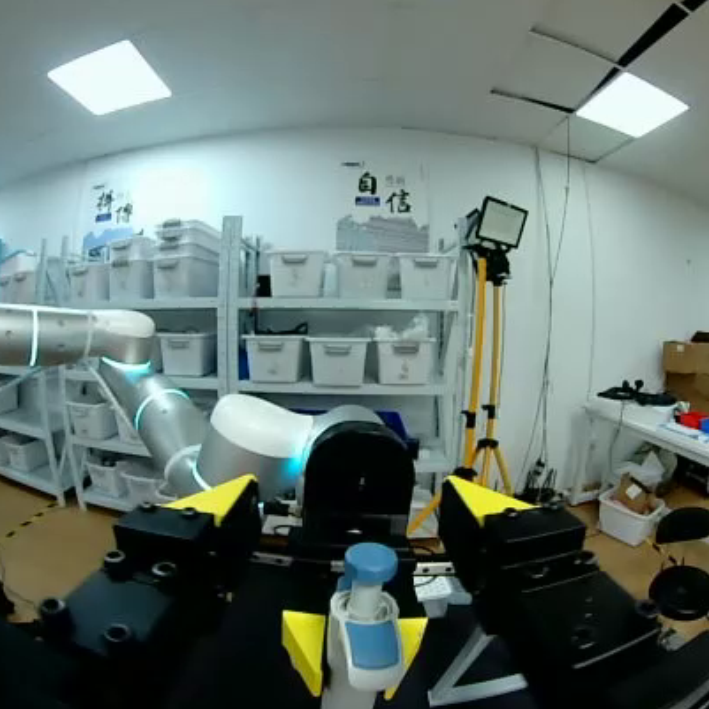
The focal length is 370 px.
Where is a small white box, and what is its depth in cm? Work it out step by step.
Position in the image: (338, 358)
Edge pixels: (312, 360), (365, 362)
Size in the image = √((365 - 312)² + (362 - 360)²) = 53 px
True size ≈ 24.8 cm
Distance from the camera = focal length × true size / size in the image = 370 × 24.8 / 53 = 173.1 cm
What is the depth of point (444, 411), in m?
2.224
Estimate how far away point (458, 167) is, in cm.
230.0
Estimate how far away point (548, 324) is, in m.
2.365
